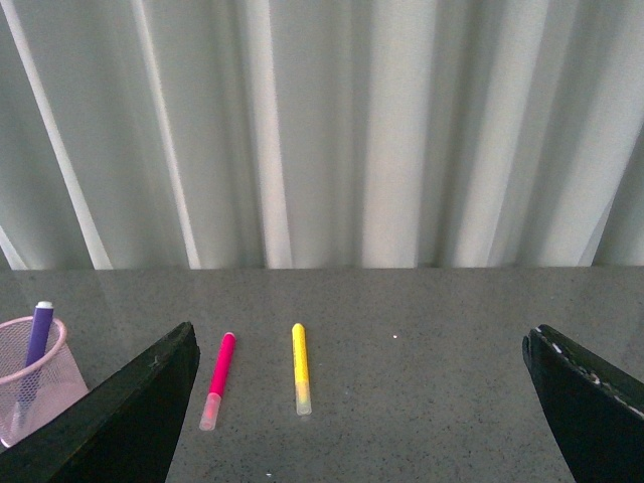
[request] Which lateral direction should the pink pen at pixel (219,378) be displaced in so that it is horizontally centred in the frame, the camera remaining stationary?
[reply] Right.
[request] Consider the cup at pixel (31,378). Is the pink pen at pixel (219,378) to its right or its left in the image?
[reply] Right.
